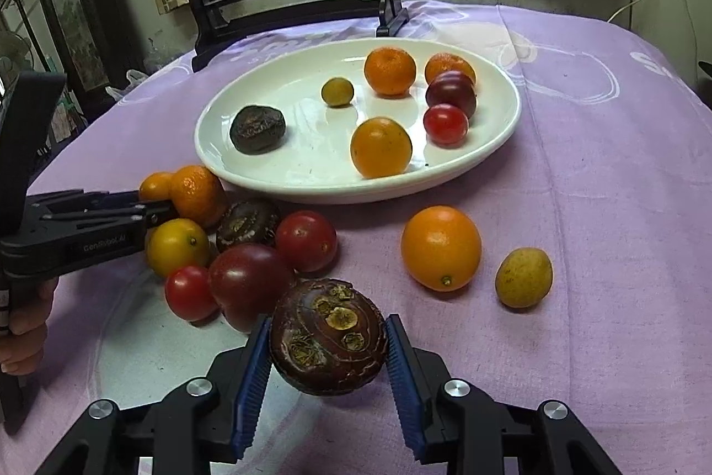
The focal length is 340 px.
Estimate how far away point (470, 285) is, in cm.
15.3
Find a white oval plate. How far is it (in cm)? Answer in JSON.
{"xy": [310, 169], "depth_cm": 22.7}
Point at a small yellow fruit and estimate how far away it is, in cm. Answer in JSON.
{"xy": [525, 276], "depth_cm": 12.6}
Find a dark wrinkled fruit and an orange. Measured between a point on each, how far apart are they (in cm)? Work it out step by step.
Dark wrinkled fruit: at (328, 346), depth ≈ 10.1 cm
Orange: at (439, 241), depth ≈ 13.8 cm
Difference across the image ≈ 5.6 cm
Depth difference = 13.8 - 10.1 = 3.7 cm
Total distance = √(difference across the image² + depth difference²) = √(5.6² + 3.7²) = 6.7 cm
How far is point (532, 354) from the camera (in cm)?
12.1
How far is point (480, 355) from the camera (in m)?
0.13
